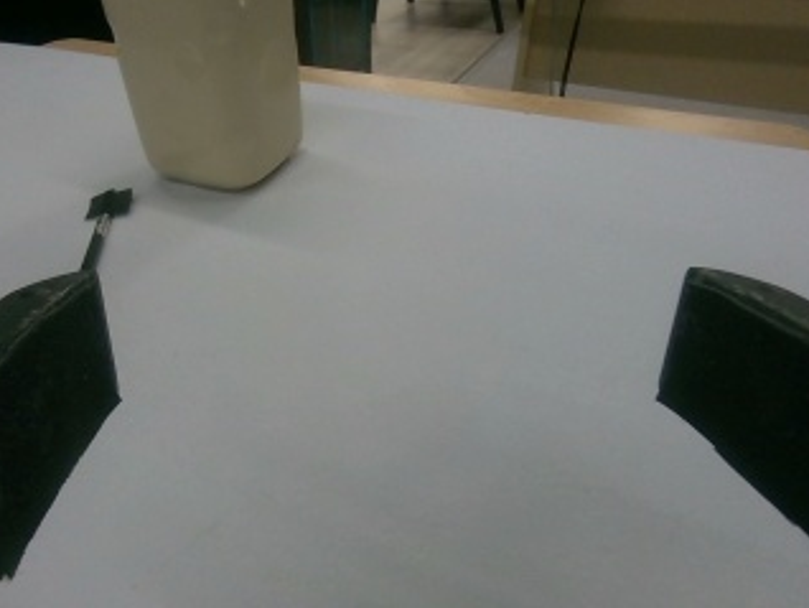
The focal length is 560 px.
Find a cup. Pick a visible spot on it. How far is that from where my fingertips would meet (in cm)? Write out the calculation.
Where the fingertips would meet: pixel (391, 334), depth ≈ 11.2 cm
Cup: pixel (209, 85), depth ≈ 28.2 cm
Forward = object depth - fingertip depth = 28.2 - 11.2 = 17.0 cm
Right of the fingertips ≈ -7.9 cm
Down from the fingertips ≈ -11.8 cm
Total distance = sqrt(forward^2 + right^2 + down^2) = sqrt(17.0^2 + (-7.9)^2 + (-11.8)^2) = 22.2 cm
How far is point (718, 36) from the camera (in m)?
1.230
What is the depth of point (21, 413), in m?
0.065
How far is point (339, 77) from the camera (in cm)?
54.0
